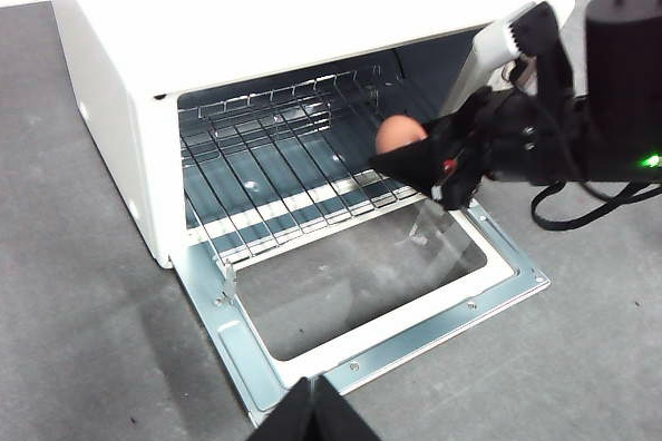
1. Check whether the rack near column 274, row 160 sits less than 10 inches away from the jaw tips. True or false?
False.
2. Gripper aimed at the egg, within 2 inches? True or false?
False.
3. Distance the end effector must still advance to come level with the egg?
Approx. 13.7 inches.
